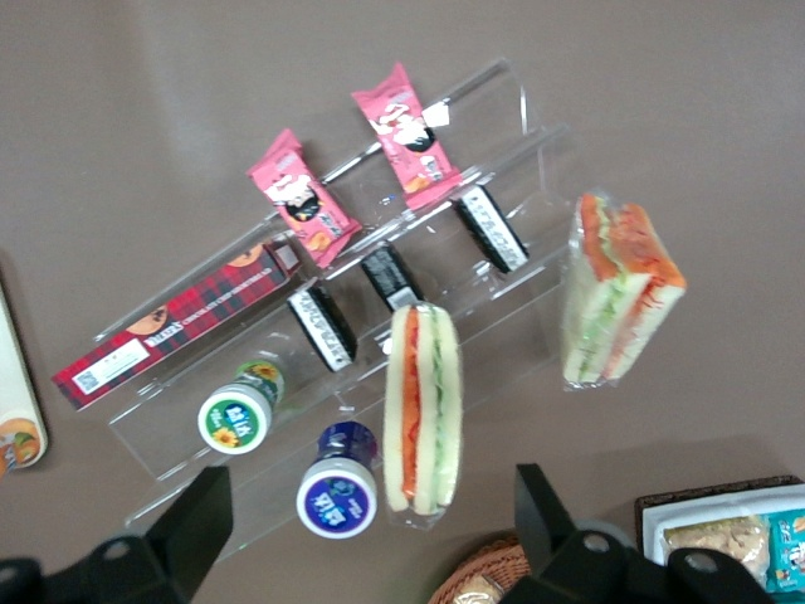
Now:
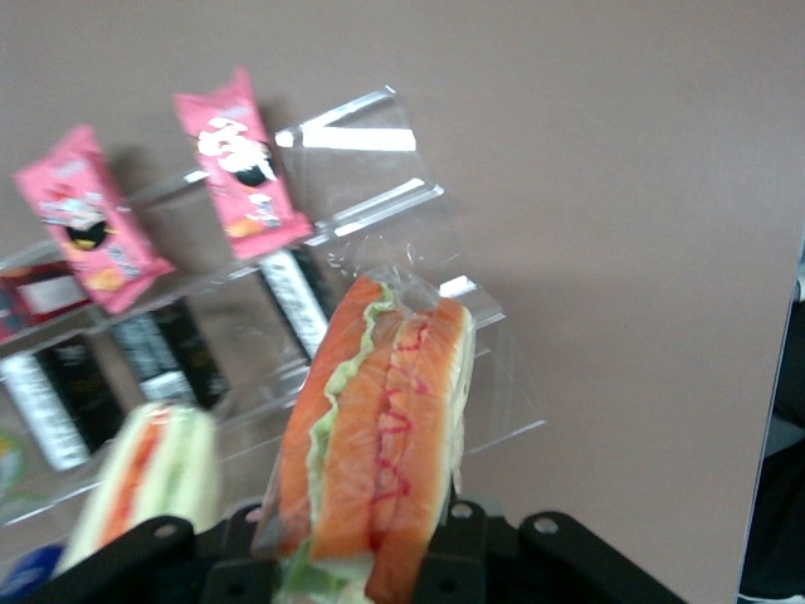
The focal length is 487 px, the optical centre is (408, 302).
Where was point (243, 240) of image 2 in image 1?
[414, 195]
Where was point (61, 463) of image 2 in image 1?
[335, 365]
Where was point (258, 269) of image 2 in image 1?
[455, 204]
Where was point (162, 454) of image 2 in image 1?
[426, 335]
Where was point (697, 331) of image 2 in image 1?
[783, 215]
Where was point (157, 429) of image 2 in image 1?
[417, 319]
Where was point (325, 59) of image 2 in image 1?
[446, 45]
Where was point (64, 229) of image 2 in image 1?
[287, 208]
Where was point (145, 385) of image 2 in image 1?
[390, 299]
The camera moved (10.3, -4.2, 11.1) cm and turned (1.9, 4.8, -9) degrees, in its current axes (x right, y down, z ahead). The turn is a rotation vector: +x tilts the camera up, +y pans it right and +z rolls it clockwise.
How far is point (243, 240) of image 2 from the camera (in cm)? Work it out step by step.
Match in image 1: (414, 195)
Lens distortion: small
Corrected for the turn = (414, 195) rotated by (-1.9, -4.8, 9) degrees = (389, 211)
Parallax in x = 389 - 243 = 146 px
Pixels from centre = 389 - 408 = -19 px
Depth = (focal length * move right - pixels from centre * move ahead) / parallax = (487 * 10.3 - (-19) * 11.1) / 146 = (5016.1 - (-210.9)) / 146 = 5227 / 146 = 35.8 cm
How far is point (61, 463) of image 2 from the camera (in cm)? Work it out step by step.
Match in image 1: (335, 365)
Lens distortion: small
Corrected for the turn = (335, 365) rotated by (-1.9, -4.8, 9) degrees = (282, 367)
Parallax in x = 282 - 61 = 221 px
Pixels from centre = 282 - 408 = -126 px
Depth = (focal length * move right - pixels from centre * move ahead) / parallax = (487 * 10.3 - (-126) * 11.1) / 221 = (5016.1 - (-1398.6)) / 221 = 6414.7 / 221 = 29.0 cm
